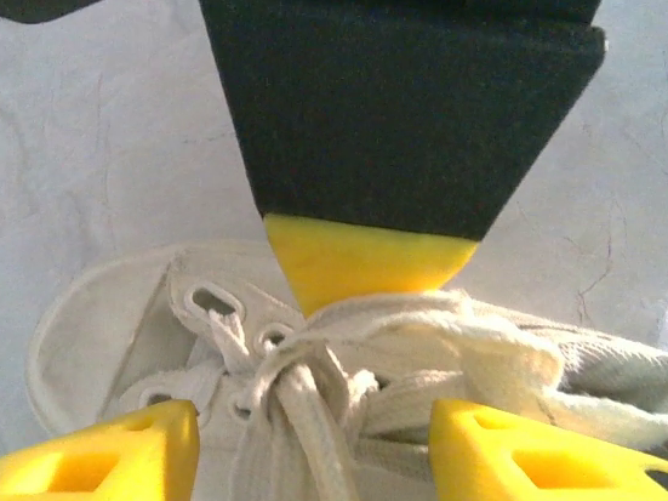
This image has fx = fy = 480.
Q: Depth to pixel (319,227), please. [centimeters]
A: 7.6 centimeters, roughly.
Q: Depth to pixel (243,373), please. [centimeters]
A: 13.5 centimeters, roughly.
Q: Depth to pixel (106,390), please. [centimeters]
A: 14.8 centimeters, roughly.
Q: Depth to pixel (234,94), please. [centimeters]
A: 6.6 centimeters, roughly.
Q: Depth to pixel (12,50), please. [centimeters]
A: 30.5 centimeters, roughly.
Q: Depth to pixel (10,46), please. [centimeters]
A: 30.7 centimeters, roughly.
